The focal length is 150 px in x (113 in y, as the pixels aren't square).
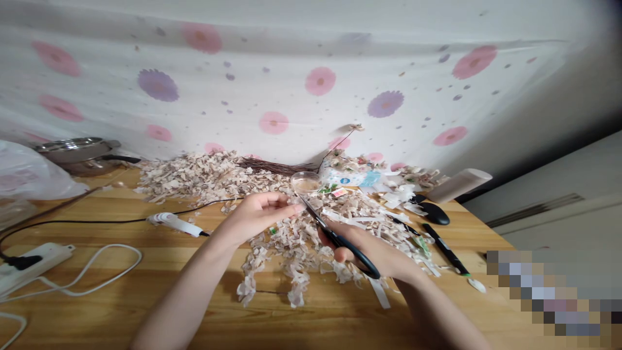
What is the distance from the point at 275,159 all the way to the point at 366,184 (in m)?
0.363

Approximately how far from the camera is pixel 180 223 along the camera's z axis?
0.998 feet

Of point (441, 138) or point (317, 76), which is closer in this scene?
point (317, 76)

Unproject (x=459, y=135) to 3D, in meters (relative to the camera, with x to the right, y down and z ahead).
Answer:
(0.500, -0.183, 0.617)

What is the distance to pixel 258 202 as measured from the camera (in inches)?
7.80

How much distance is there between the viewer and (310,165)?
639mm

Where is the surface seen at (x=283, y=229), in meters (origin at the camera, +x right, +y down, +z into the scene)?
(-0.073, 0.189, 0.400)

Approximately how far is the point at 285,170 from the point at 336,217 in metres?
0.282

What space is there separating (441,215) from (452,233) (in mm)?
66

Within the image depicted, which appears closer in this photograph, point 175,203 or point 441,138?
point 175,203

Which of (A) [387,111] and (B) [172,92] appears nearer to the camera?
(B) [172,92]

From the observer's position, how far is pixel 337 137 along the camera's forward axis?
1.792 ft

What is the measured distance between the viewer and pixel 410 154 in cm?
66.8

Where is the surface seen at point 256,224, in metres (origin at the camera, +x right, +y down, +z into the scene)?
(-0.063, 0.075, 0.169)

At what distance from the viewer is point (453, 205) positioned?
64.2 cm

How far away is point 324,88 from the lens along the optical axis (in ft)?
1.334

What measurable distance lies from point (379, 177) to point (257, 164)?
433mm

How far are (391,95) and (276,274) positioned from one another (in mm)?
644

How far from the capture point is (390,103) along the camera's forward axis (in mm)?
472

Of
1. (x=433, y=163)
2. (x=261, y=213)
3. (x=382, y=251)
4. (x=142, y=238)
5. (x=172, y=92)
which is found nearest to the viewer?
(x=261, y=213)

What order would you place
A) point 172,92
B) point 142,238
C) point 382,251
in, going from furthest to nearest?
point 172,92, point 142,238, point 382,251

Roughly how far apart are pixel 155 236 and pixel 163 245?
0.135 feet

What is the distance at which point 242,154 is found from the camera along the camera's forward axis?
54.3 cm
